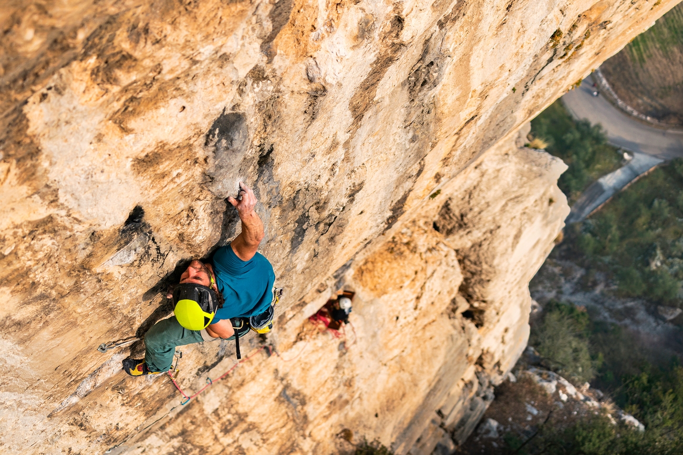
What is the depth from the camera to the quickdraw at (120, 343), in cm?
350.6
